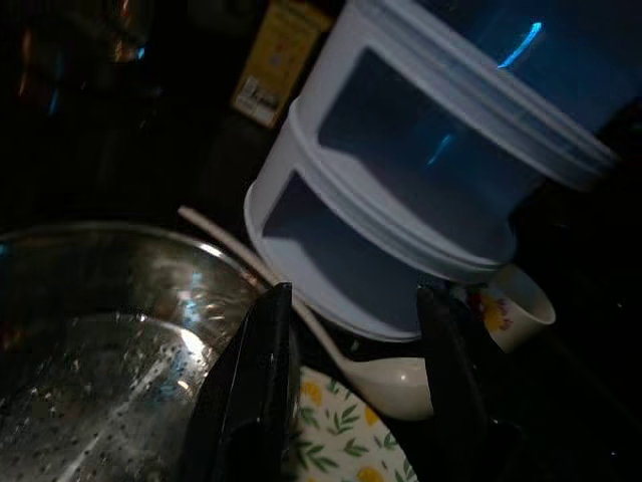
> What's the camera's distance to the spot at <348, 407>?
Somewhere near 28.1 centimeters.
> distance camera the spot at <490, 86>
Roughly 22.6 centimeters from the viewpoint.
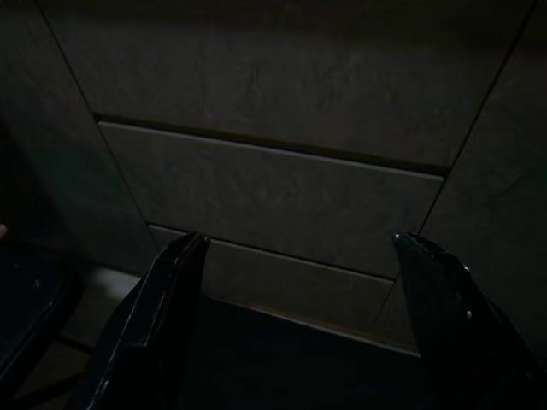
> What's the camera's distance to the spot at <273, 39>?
Somewhere near 31.8 centimeters.
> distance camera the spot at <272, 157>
Roughly 43.3 centimeters from the viewpoint.
